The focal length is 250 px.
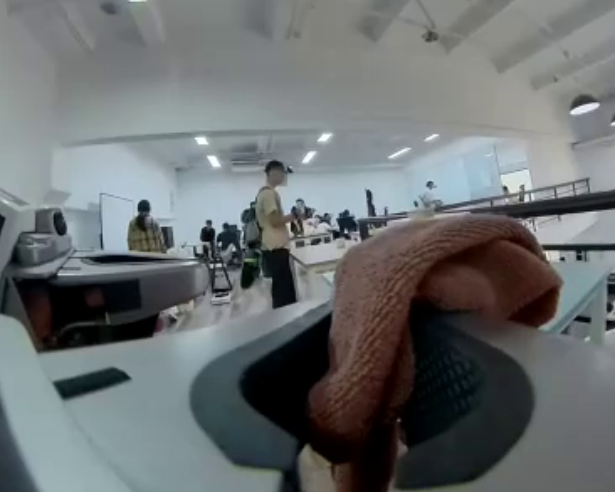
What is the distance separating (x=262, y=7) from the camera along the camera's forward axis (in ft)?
7.164

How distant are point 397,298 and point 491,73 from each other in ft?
18.908

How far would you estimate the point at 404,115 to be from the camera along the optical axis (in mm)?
3142

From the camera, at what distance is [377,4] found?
2.170 meters

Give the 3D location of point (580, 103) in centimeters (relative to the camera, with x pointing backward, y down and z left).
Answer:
(-195.5, -188.4, -400.6)

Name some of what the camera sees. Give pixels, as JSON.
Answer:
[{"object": "cloth", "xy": [415, 303]}]

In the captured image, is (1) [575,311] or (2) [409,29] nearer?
(1) [575,311]

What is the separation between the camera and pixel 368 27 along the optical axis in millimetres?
2654

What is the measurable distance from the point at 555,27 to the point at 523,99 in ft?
6.211

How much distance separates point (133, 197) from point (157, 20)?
10.692 ft

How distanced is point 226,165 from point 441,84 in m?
5.004

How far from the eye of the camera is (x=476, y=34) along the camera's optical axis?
2.478m

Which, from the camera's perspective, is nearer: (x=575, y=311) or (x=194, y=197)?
(x=575, y=311)

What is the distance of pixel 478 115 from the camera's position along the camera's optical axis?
3371mm

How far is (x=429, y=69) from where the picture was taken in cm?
309.7

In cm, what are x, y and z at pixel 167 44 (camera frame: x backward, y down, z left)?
(-241.9, -230.3, 190.5)

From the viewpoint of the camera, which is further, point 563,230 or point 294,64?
point 563,230

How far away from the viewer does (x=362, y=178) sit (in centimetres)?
559.9
